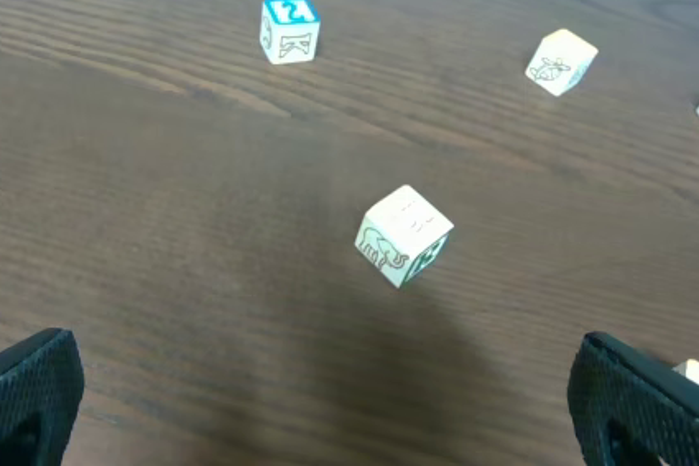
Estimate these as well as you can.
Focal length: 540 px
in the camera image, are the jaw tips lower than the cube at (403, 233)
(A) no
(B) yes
B
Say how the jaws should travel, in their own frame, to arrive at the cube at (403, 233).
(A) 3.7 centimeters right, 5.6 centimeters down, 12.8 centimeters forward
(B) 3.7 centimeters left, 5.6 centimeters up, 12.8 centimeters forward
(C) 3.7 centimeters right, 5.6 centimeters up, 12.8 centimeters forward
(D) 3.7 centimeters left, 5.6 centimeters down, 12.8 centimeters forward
A
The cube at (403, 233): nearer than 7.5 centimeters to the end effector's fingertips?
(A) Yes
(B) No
B
